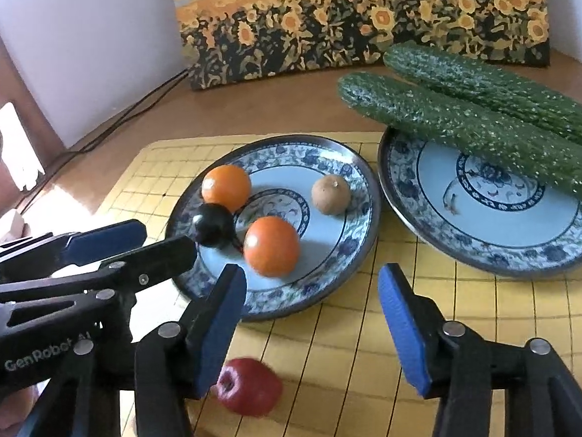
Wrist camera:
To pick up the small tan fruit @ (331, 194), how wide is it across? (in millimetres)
~24 mm.
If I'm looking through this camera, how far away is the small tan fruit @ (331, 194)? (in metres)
~0.178 m.
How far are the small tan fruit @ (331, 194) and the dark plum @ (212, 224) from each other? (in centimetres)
~7.4 cm.
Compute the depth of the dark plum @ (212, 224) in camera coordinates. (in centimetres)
~17.8 cm.
